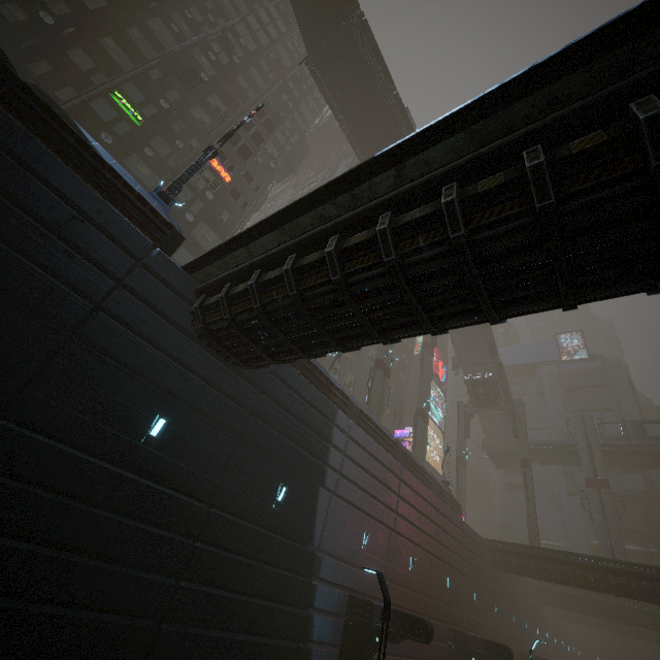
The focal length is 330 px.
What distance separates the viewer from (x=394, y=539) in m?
18.6

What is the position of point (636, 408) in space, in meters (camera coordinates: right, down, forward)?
(48.08, 12.36, 51.72)

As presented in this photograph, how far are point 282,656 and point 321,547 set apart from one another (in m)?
3.59

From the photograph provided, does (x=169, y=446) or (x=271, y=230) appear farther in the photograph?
(x=169, y=446)

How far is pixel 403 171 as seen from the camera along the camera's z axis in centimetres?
707

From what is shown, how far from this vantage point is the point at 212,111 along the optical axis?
2922cm

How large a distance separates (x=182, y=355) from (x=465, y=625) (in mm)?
27866

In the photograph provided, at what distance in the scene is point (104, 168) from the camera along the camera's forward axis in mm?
10281

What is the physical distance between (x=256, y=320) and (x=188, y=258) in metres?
18.1

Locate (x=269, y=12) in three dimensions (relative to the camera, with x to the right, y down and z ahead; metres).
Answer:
(-6.75, -35.49, 36.94)

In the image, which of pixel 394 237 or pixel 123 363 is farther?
pixel 123 363

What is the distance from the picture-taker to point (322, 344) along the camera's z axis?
9.50m

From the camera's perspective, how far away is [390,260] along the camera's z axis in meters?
6.63

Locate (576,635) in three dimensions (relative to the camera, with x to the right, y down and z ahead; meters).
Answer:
(45.23, 56.00, 60.44)

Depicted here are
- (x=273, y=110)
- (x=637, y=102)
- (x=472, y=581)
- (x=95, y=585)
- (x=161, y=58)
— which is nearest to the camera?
(x=637, y=102)

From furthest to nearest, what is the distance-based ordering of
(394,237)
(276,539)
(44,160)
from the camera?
(276,539)
(44,160)
(394,237)

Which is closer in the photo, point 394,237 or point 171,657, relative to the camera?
point 394,237

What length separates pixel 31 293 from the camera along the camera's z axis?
783cm

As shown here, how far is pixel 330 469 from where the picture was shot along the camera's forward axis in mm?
15242

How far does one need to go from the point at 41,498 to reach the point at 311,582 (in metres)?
10.1

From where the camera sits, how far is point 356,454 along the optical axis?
1695cm

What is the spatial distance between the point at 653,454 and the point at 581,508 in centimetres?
1463

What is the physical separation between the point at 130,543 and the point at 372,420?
13.9 metres
